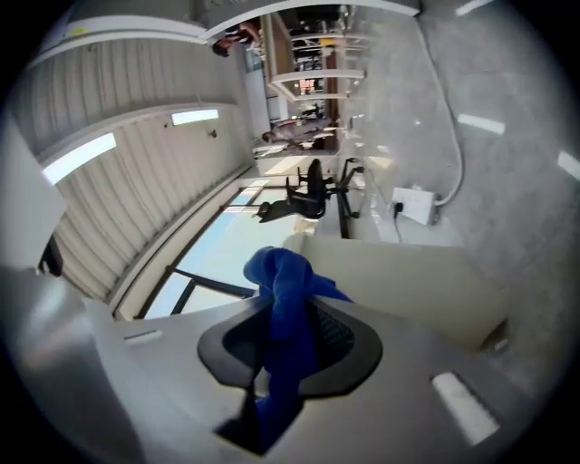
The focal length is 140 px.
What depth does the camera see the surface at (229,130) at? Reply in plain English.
3.03 m.

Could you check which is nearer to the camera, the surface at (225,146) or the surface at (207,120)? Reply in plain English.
The surface at (207,120) is nearer the lens.

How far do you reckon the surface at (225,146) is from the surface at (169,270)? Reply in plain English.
~3.10 m

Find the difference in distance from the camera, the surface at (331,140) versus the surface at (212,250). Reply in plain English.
Estimated 1.16 m.

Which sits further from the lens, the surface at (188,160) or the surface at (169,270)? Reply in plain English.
I'd go with the surface at (188,160).

